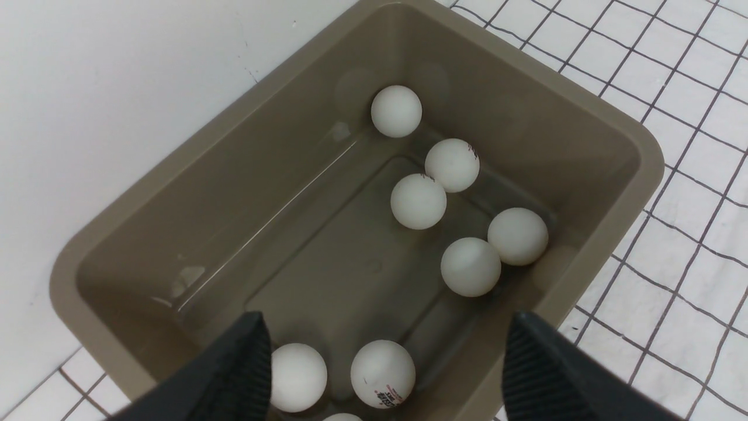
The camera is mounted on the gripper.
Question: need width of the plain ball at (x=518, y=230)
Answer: About 3.8 centimetres.

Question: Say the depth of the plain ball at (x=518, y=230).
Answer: About 36.9 centimetres.

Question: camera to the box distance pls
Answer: About 39.3 centimetres.

